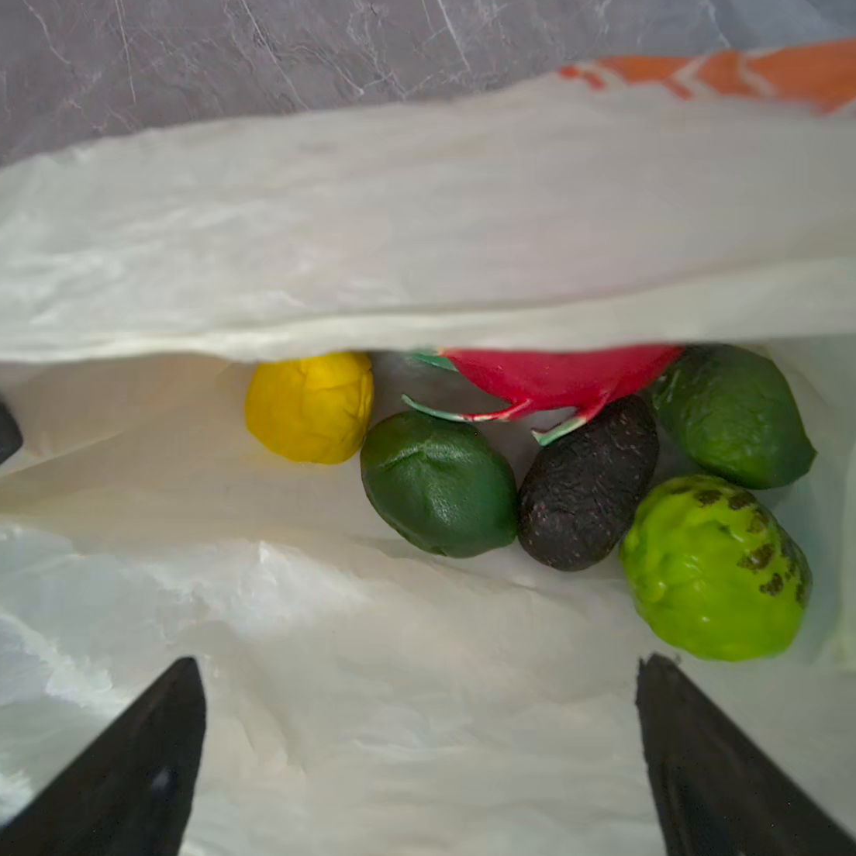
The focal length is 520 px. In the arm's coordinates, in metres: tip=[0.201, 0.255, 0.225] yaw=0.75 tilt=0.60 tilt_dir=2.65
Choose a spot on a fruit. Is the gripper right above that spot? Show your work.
Fruit: pixel (439, 483)
Going straight down, the gripper lands at: (488, 530)
Gap right in the image ~ -0.021 m
Gap up in the image ~ 0.021 m
Image right, in the arm's axes = (cos(yaw), sin(yaw)) = (cos(0.75), sin(0.75)) = (0.732, 0.682)
Image up, in the arm's axes = (-sin(yaw), cos(yaw)) = (-0.682, 0.732)
Move = gap right * image right + gap up * image up = -0.021 * (0.732, 0.682) + 0.021 * (-0.682, 0.732) = (-0.030, 0.001) m
New position = tip + move = (0.201, 0.255) + (-0.030, 0.001) = (0.171, 0.256) m
Length of the move = sqrt((-0.030)**2 + 0.001**2) = 0.030 m
Lined up (within 0.02 m)? 0.030 >= 0.02, so no
